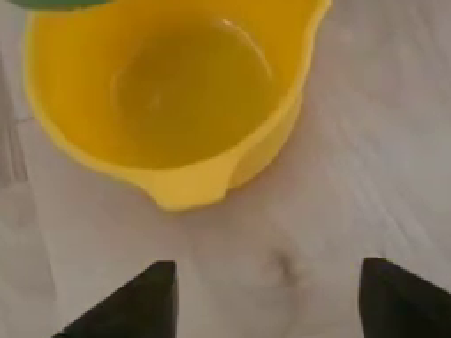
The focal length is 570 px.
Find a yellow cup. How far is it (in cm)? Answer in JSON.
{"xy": [167, 68], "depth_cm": 18.9}
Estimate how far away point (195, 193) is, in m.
0.150
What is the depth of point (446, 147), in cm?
17.2
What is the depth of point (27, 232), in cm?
18.9
